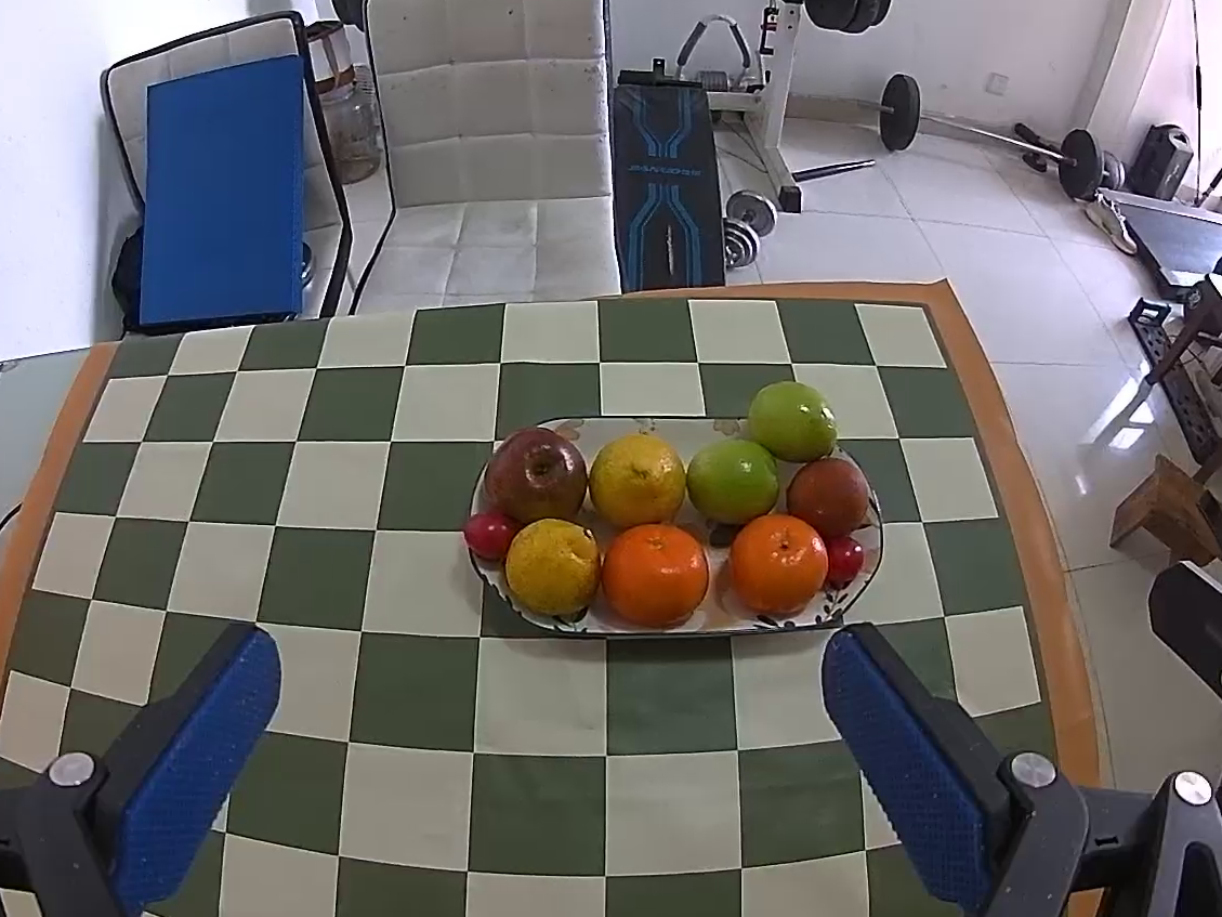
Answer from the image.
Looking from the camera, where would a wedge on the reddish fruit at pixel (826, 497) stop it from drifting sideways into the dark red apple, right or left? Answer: left
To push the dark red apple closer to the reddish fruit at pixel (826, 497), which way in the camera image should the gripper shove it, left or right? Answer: right
